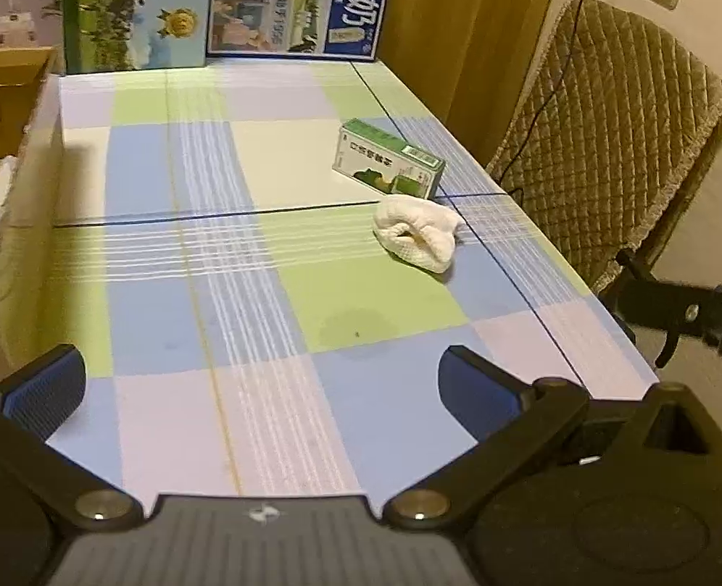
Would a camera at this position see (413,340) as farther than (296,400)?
Yes

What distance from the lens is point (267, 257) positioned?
0.480 meters

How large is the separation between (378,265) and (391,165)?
122 mm

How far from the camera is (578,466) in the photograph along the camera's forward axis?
0.235ft

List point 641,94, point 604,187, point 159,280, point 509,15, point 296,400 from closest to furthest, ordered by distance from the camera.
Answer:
point 296,400 → point 159,280 → point 641,94 → point 604,187 → point 509,15

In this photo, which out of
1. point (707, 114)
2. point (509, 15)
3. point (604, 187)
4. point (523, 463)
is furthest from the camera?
point (509, 15)

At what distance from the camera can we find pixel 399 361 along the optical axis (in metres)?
0.430

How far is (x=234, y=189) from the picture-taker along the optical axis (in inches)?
21.07

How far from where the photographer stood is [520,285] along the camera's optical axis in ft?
1.736

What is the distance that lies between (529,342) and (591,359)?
0.067 meters

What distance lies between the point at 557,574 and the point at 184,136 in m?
0.616

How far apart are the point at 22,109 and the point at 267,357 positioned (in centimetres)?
35.8

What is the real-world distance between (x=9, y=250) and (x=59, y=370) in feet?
0.658

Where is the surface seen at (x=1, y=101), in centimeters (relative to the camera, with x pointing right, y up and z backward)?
(-35.8, 18.6, -43.0)

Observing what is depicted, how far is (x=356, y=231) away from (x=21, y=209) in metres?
0.320

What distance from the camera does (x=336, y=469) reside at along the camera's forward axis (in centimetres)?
34.9

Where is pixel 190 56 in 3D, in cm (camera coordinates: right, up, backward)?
(-23.9, 33.8, -69.5)

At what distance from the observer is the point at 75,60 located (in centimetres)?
61.5

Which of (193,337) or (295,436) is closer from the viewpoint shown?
(295,436)

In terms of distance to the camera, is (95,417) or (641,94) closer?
(95,417)

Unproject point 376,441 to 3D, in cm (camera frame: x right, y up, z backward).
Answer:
(1.3, -10.5, -37.2)

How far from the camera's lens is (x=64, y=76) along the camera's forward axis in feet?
2.047

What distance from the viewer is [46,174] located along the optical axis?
388mm
